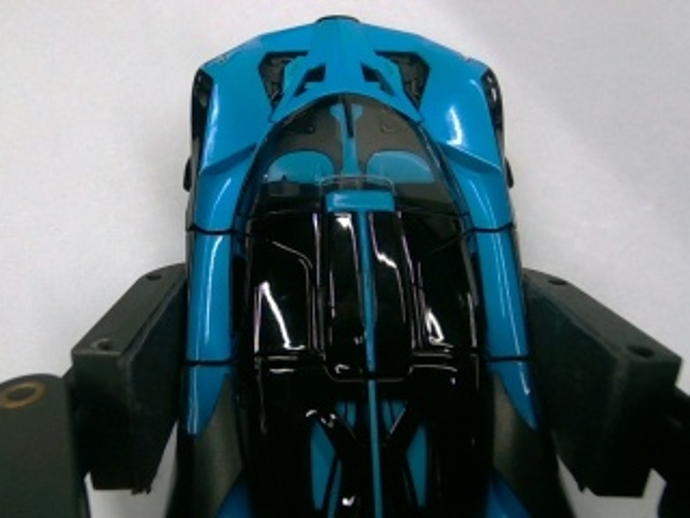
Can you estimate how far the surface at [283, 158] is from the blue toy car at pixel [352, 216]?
1.6 centimetres.
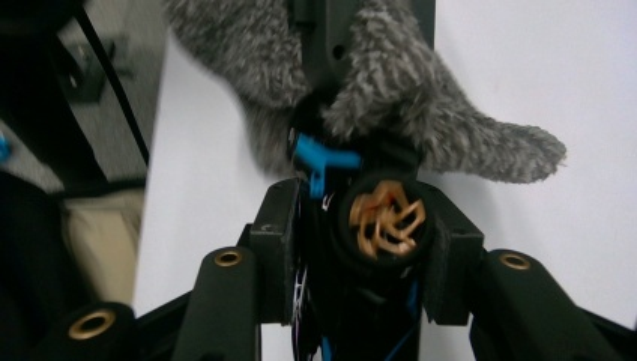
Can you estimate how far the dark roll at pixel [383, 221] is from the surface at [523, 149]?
6.2 centimetres.
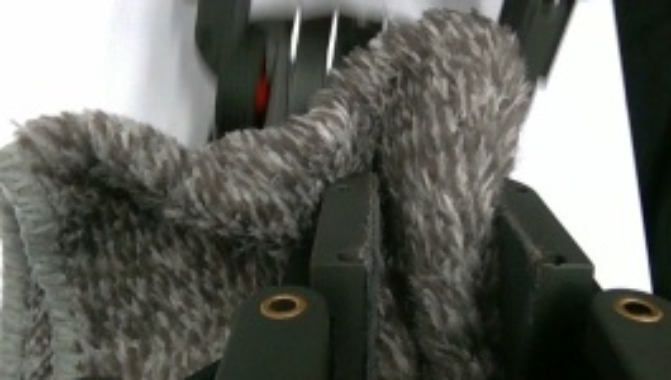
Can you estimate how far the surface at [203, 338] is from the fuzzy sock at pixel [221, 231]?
2.0 centimetres.
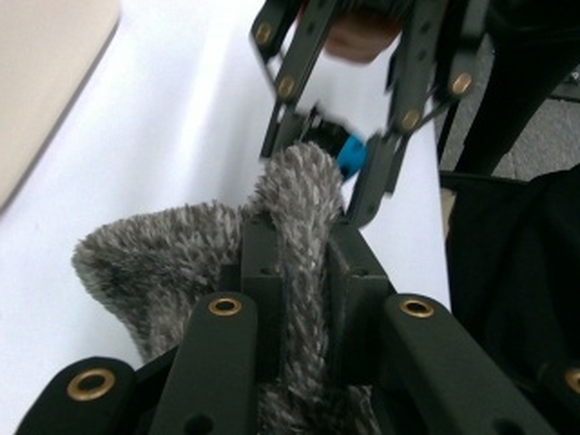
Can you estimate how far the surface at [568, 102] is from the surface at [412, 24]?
135.9 centimetres.
